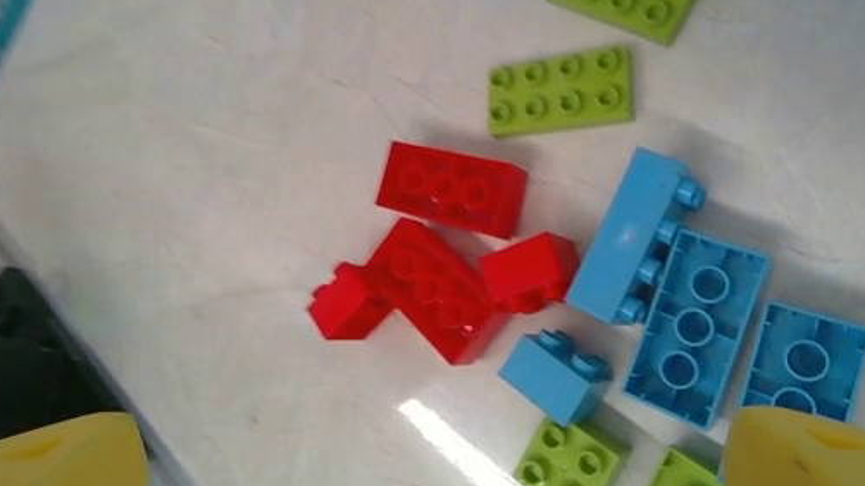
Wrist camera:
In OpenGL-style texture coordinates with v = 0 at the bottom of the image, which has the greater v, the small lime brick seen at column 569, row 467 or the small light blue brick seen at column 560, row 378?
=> the small light blue brick
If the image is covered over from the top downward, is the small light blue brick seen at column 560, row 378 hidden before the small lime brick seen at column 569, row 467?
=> yes
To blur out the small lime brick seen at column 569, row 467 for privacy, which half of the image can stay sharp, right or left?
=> left
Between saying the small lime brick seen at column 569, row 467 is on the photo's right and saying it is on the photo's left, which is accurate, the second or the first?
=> the first
